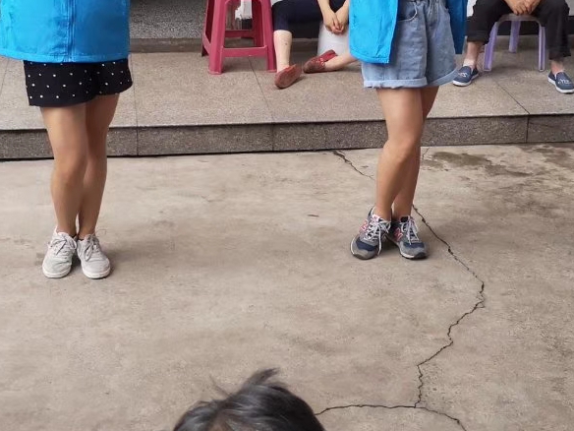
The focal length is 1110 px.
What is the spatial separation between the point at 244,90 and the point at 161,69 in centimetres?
56

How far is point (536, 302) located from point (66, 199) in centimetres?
155

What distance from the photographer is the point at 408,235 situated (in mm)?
3914

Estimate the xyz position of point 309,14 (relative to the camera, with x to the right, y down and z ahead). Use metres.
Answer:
(0.12, -1.05, 5.75)

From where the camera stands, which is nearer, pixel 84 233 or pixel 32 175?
pixel 84 233

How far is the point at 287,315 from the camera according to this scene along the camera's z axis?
3.50 m

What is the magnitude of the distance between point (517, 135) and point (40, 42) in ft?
8.45

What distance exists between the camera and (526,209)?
4.38m

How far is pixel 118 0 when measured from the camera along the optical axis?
3363 mm

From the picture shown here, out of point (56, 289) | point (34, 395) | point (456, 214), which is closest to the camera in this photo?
point (34, 395)

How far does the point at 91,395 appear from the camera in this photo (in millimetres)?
3045

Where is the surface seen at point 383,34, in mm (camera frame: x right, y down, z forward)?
(307, -572, 3494)

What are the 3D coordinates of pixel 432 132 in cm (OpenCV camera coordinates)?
(67, -38, 504)

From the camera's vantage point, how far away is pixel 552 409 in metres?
3.02

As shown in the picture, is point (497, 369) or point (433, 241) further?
point (433, 241)

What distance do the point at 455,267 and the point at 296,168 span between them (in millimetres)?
1116

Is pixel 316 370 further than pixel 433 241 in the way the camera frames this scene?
No

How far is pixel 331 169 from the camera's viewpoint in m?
4.75

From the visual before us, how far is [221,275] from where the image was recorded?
3753 millimetres

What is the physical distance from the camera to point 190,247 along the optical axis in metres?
3.95

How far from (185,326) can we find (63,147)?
2.22 feet

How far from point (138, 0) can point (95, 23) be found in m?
3.80

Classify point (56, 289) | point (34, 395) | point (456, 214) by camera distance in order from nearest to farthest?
1. point (34, 395)
2. point (56, 289)
3. point (456, 214)
